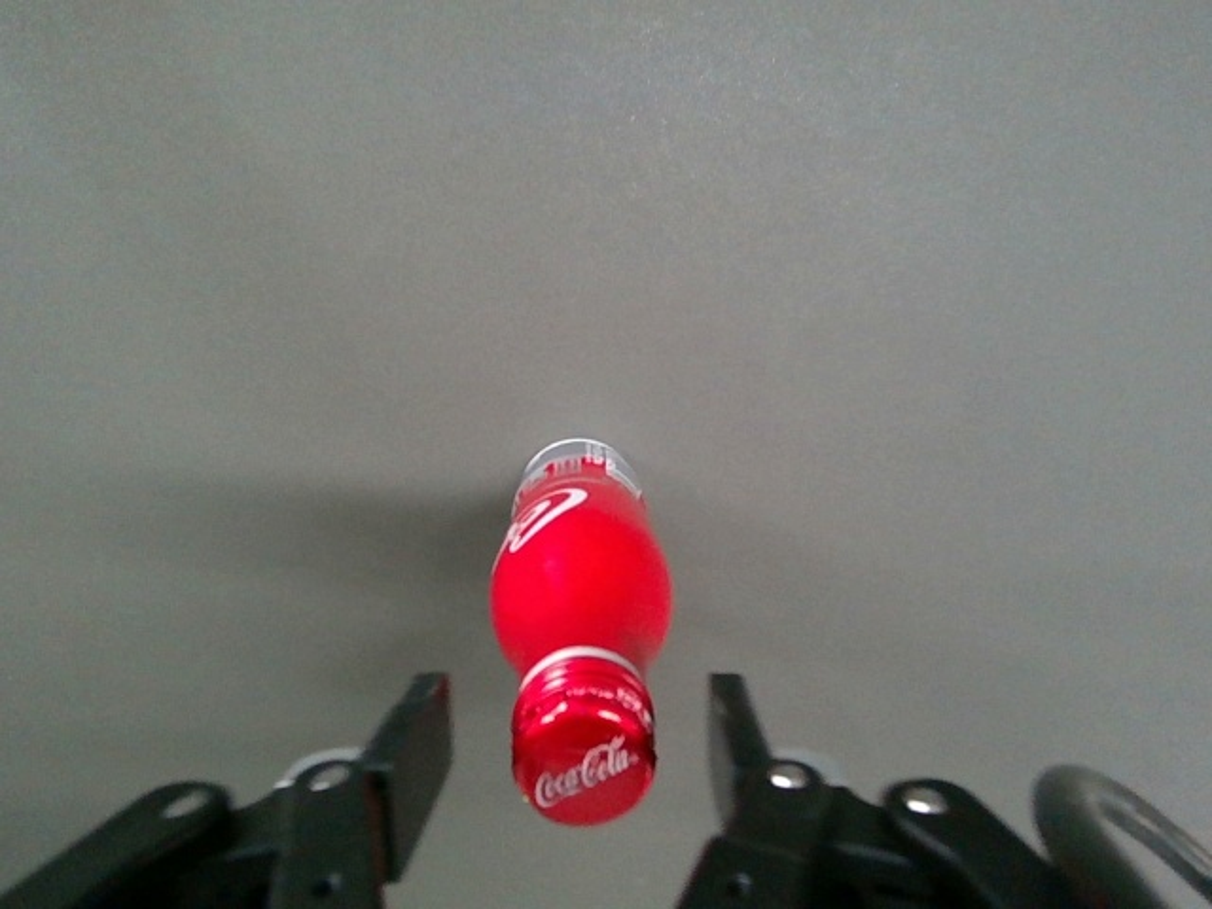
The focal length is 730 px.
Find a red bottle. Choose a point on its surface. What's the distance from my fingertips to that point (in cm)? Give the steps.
Where the fingertips would meet: pixel (568, 706), depth ≈ 15.5 cm
Red bottle: pixel (582, 605), depth ≈ 15.9 cm
Forward = object depth − fingertip depth = 15.9 − 15.5 = 0.4 cm
Right of the fingertips ≈ 0.3 cm
Down from the fingertips ≈ -2.1 cm
Straight-line distance = √(forward² + right² + down²) = √(0.4² + 0.3² + (-2.1)²) = 2.2 cm
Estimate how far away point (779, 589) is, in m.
0.321
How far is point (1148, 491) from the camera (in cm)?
32.6
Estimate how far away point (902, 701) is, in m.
0.337
